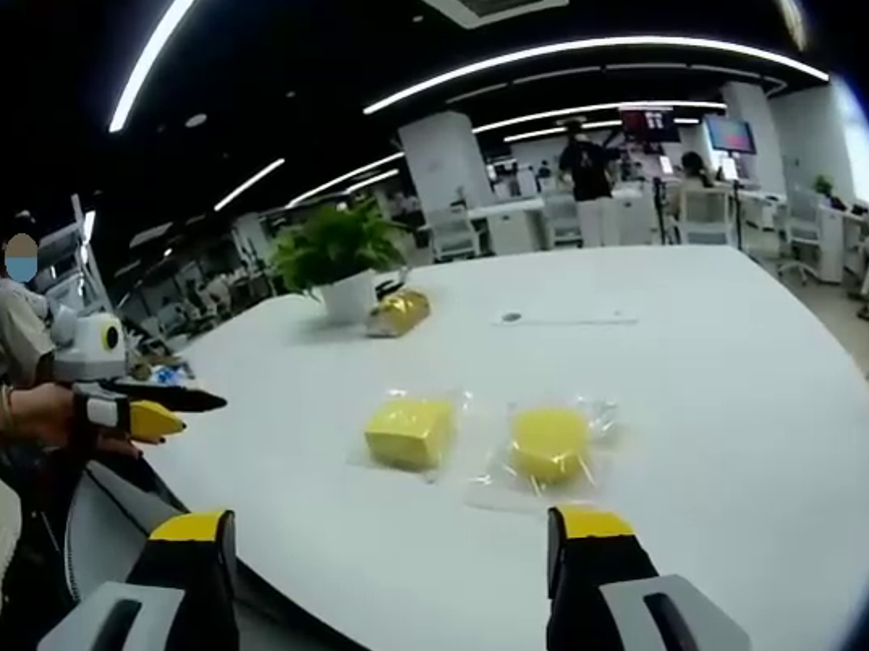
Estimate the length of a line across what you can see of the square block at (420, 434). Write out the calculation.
Physical size ≈ 10.0 cm
Opposite edges: (364, 432), (452, 436)
Size in pixels = √((452 - 364)² + (436 - 432)²) = 88 px
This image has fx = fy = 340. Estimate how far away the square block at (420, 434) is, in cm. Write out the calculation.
Distance from the camera = focal length · physical size / size in pixels = 340 · 10.0 / 88 = 38.6 cm
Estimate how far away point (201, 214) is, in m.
4.88
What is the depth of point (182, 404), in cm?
28.7
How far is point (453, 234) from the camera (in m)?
3.38
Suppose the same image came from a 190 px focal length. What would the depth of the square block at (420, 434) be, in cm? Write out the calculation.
Distance from the camera = focal length · physical size / size in pixels = 190 · 10.0 / 88 = 21.6 cm
